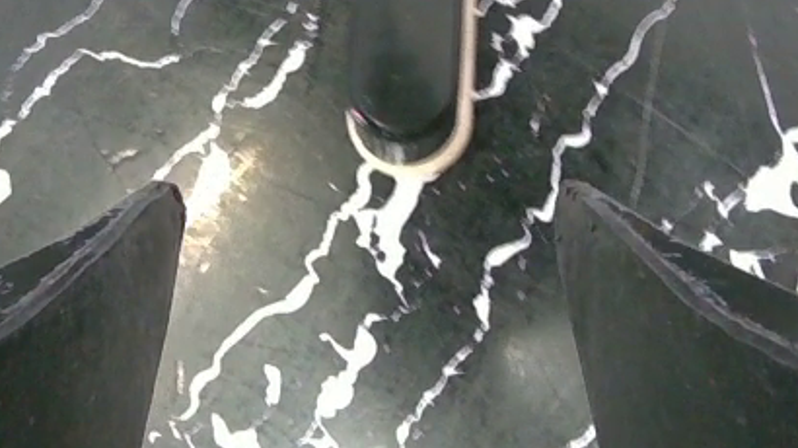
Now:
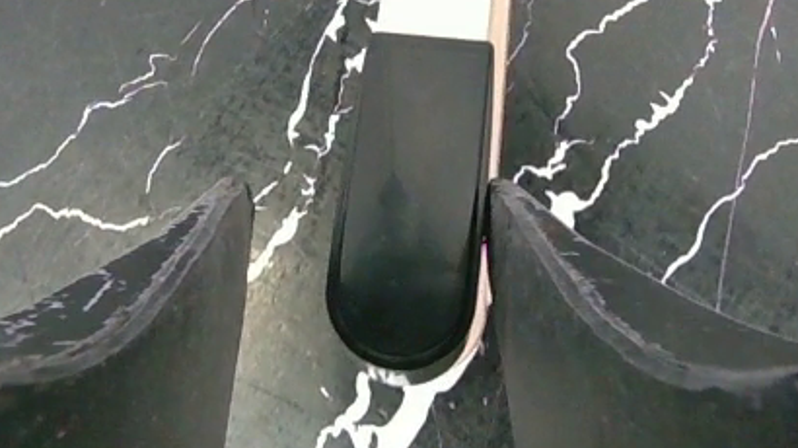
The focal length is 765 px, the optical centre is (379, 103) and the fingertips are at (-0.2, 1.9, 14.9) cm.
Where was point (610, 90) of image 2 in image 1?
out of view
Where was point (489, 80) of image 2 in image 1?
out of view
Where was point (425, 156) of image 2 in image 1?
out of view
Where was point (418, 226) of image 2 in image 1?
[412, 33]
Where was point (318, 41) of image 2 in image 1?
out of view
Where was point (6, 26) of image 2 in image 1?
out of view
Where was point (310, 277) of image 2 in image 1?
[317, 97]
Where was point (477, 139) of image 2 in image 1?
out of view
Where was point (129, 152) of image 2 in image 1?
[157, 2]
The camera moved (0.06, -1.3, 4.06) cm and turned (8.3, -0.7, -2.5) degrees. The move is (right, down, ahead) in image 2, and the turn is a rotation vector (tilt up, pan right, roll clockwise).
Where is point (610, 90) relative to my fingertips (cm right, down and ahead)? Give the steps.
In image 1: out of view, so can't triangulate
Estimated depth: about 19.9 cm
Right of the camera = (x - centre x) * depth / focal length = (610 - 379) * 19.9 / 765 = 6.0 cm
Down from the camera = (y - centre y) * depth / focal length = (90 - 103) * 19.9 / 765 = -0.3 cm
Offset = (right, down, depth) - fingertips = (6.0, -0.3, 19.9) - (-0.2, 1.9, 14.9) = (6.2, -2.2, 5.0) cm
Between the fingers? no
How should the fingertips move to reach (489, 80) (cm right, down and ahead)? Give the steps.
In image 1: out of view, so can't triangulate
Estimated depth: about 15.1 cm
Right of the camera = (x - centre x) * depth / focal length = (489 - 379) * 15.1 / 765 = 2.2 cm
Down from the camera = (y - centre y) * depth / focal length = (80 - 103) * 15.1 / 765 = -0.5 cm
Offset = (right, down, depth) - fingertips = (2.2, -0.5, 15.1) - (-0.2, 1.9, 14.9) = (2.4, -2.4, 0.2) cm
Between the fingers? no
